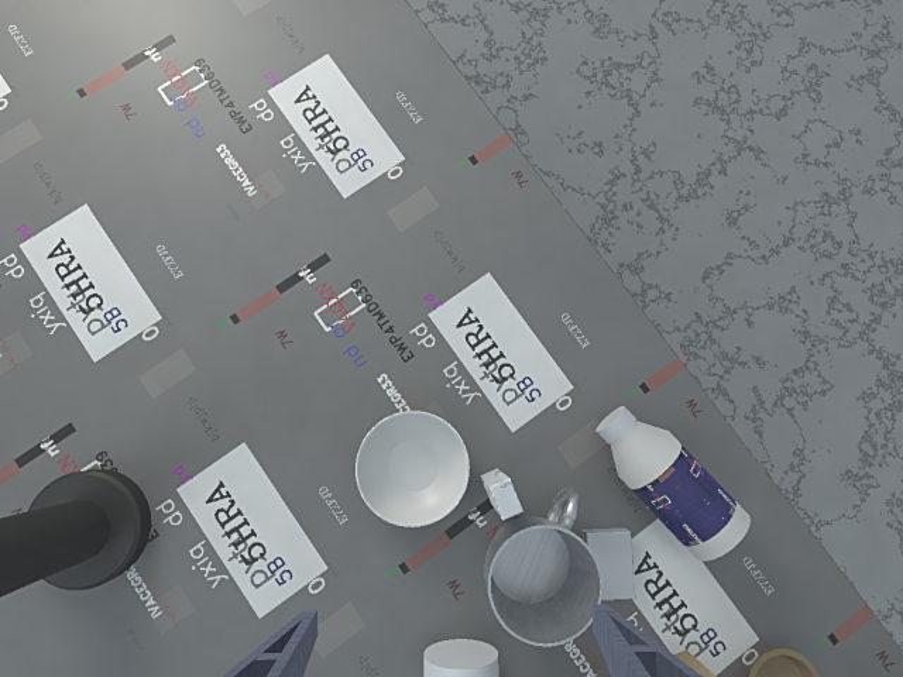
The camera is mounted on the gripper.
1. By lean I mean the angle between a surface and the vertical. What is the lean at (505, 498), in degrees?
89°
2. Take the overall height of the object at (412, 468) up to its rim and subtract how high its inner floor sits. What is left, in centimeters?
2.8 centimetres
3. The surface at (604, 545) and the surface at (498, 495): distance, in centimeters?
12.1 centimetres
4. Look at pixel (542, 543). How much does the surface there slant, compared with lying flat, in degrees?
0°
